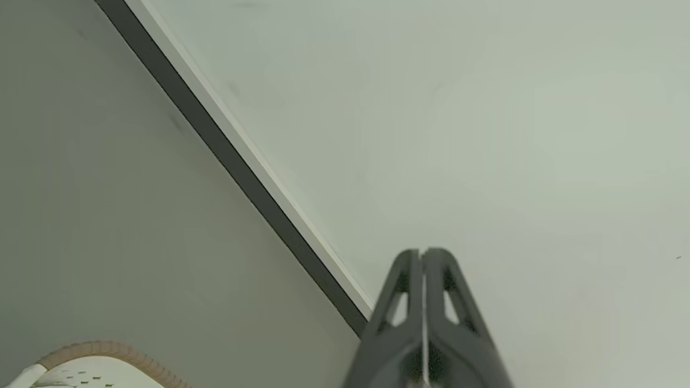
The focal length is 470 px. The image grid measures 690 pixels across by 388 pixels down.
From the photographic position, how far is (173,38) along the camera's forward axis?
713mm

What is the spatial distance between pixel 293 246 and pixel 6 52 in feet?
1.558

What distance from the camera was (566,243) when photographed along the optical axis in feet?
2.334

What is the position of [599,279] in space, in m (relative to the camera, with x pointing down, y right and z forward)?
(0.143, 0.426, 0.731)

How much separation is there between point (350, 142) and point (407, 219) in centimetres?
15.9

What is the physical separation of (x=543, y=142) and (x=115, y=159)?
1.886ft

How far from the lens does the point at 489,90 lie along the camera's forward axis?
628 mm

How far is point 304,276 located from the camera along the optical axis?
0.880m

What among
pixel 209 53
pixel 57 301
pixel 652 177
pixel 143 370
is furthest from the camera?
pixel 209 53

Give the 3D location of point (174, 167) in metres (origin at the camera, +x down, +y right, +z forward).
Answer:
(-0.037, -0.244, 0.727)

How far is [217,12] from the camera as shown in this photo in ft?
2.228

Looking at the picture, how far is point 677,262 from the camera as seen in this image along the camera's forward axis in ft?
2.214

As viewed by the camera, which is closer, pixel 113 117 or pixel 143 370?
pixel 143 370

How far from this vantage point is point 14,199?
533 millimetres

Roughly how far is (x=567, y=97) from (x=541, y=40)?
3.32 inches

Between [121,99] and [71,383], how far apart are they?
15.74 inches

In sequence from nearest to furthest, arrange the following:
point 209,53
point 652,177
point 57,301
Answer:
point 57,301, point 652,177, point 209,53

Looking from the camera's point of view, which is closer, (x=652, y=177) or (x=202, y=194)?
(x=652, y=177)

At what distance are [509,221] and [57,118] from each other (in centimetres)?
62.5

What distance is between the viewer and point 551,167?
0.656m

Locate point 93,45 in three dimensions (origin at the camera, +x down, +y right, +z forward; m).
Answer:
(-0.198, -0.333, 0.688)

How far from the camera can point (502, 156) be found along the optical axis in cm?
66.9

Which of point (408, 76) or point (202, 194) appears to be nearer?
point (408, 76)
